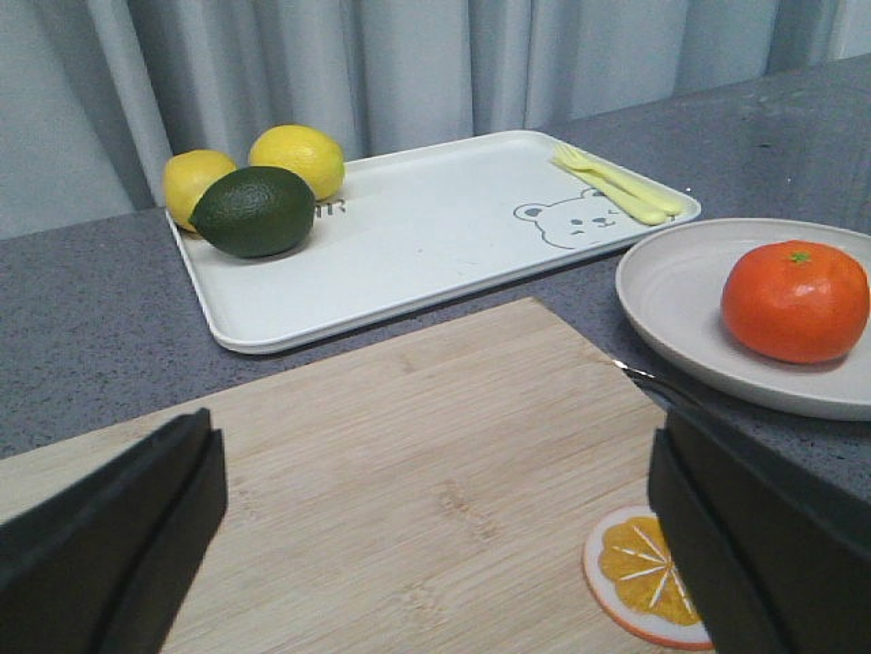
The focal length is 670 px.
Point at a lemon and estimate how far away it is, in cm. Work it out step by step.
Position in the image: (301, 149)
Opposite edges: (262, 135), (343, 178)
Size in the image = √((343 − 262)² + (178 − 135)²) = 92 px
Actual size ≈ 7.5 cm
Distance from the camera = focal length × actual size / size in the image = 670 × 7.5 / 92 = 54.6 cm
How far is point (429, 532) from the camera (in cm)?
26.2
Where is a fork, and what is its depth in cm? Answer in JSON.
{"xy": [569, 157], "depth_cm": 63.5}
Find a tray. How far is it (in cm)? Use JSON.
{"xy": [445, 221], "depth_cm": 54.1}
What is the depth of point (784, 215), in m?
0.533
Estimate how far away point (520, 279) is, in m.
0.460
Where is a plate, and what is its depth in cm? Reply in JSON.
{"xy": [672, 273], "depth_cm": 44.4}
